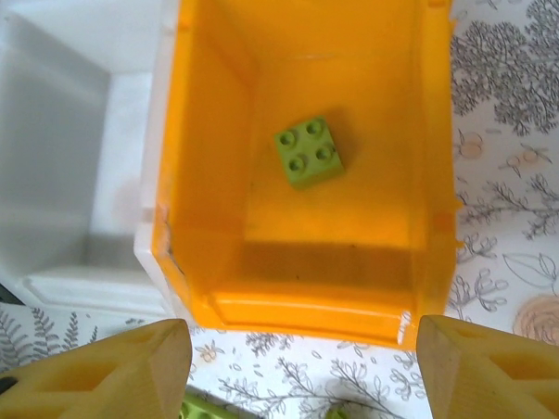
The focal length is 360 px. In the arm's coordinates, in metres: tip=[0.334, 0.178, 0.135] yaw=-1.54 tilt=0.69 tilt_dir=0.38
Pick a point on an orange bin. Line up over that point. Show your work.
Orange bin: at (345, 257)
Where the gripper would land: (346, 306)
Gap right in the picture: about -0.005 m
Gap up in the picture: about 0.023 m
Picture right, in the arm's axes = (cos(yaw), sin(yaw)) = (cos(-1.54), sin(-1.54)) = (0.031, -1.000)
Picture up, in the arm's axes = (-sin(yaw), cos(yaw)) = (1.000, 0.031)
Move = gap right * picture right + gap up * picture up = -0.005 * (0.031, -1.000) + 0.023 * (1.000, 0.031) = (0.023, 0.006) m
Target = tip + move = (0.334, 0.178) + (0.023, 0.006) = (0.357, 0.184) m
Length of the move = sqrt(0.023^2 + 0.006^2) = 0.024 m
Lined up to begin with (within 0.02 m)? 0.024 >= 0.02, so no
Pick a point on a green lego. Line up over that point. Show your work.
Green lego: at (192, 404)
Where the gripper would land: (346, 306)
Gap right in the picture: about -0.099 m
Gap up in the picture: about -0.061 m
Picture right, in the arm's axes = (cos(yaw), sin(yaw)) = (cos(-1.54), sin(-1.54)) = (0.031, -1.000)
Picture up, in the arm's axes = (-sin(yaw), cos(yaw)) = (1.000, 0.031)
Move = gap right * picture right + gap up * picture up = -0.099 * (0.031, -1.000) + (-0.061) * (1.000, 0.031) = (-0.064, 0.097) m
Target = tip + move = (0.334, 0.178) + (-0.064, 0.097) = (0.270, 0.275) m
Length of the move = sqrt((-0.064)^2 + 0.097^2) = 0.116 m
Lined up to begin with (within 0.02 m)? 0.116 >= 0.02, so no
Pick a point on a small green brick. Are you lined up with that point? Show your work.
Small green brick: at (306, 146)
Where the gripper would land: (346, 306)
Gap right in the picture: about -0.021 m
Gap up in the picture: about 0.085 m
Picture right, in the arm's axes = (cos(yaw), sin(yaw)) = (cos(-1.54), sin(-1.54)) = (0.031, -1.000)
Picture up, in the arm's axes = (-sin(yaw), cos(yaw)) = (1.000, 0.031)
Move = gap right * picture right + gap up * picture up = -0.021 * (0.031, -1.000) + 0.085 * (1.000, 0.031) = (0.084, 0.024) m
Target = tip + move = (0.334, 0.178) + (0.084, 0.024) = (0.418, 0.202) m
Length of the move = sqrt(0.084^2 + 0.024^2) = 0.087 m
Lined up (within 0.02 m)? 0.087 >= 0.02, so no
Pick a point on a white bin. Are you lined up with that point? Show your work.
White bin: at (87, 48)
Where the gripper would land: (346, 306)
Gap right in the picture: about -0.164 m
Gap up in the picture: about 0.161 m
Picture right, in the arm's axes = (cos(yaw), sin(yaw)) = (cos(-1.54), sin(-1.54)) = (0.031, -1.000)
Picture up, in the arm's axes = (-sin(yaw), cos(yaw)) = (1.000, 0.031)
Move = gap right * picture right + gap up * picture up = -0.164 * (0.031, -1.000) + 0.161 * (1.000, 0.031) = (0.156, 0.169) m
Target = tip + move = (0.334, 0.178) + (0.156, 0.169) = (0.490, 0.347) m
Length of the move = sqrt(0.156^2 + 0.169^2) = 0.230 m
Lined up (within 0.02 m)? 0.230 >= 0.02, so no
